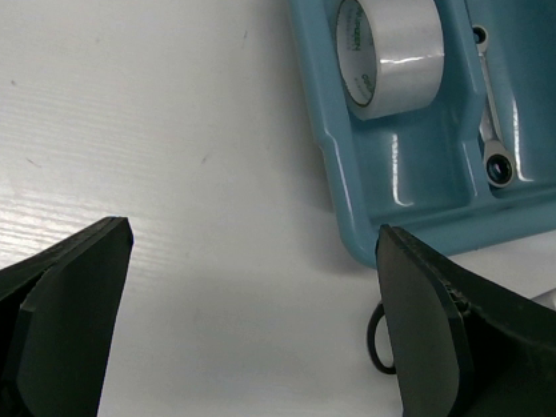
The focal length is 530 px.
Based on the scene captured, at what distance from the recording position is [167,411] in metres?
0.35

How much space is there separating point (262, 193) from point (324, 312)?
100 millimetres

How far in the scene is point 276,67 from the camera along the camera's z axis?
40.7cm

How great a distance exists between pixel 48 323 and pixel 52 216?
270mm

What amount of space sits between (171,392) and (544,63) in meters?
0.40

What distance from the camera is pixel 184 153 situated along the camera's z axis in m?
0.38

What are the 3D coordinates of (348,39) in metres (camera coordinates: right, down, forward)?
(0.056, -0.135, 0.408)

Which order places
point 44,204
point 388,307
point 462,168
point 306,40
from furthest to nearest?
point 462,168, point 44,204, point 306,40, point 388,307

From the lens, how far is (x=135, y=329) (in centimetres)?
35.4

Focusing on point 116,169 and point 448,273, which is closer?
point 448,273

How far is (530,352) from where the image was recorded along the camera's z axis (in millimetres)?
62

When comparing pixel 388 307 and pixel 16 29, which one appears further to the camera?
pixel 16 29

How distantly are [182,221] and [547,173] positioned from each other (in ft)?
1.03

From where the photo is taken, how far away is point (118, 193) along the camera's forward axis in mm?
359

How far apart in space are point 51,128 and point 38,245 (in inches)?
3.11

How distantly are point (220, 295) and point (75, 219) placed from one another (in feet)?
0.37

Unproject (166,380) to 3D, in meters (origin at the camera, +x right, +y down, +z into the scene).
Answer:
(-0.075, 0.115, 0.357)

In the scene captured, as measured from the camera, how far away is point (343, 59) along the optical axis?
41.0 centimetres

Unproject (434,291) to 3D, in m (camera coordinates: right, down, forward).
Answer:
(0.028, 0.015, 0.095)

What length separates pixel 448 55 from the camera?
1.270ft

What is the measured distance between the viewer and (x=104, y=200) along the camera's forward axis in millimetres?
355

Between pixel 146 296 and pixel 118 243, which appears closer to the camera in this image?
pixel 118 243

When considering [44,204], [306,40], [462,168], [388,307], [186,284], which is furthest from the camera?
[462,168]
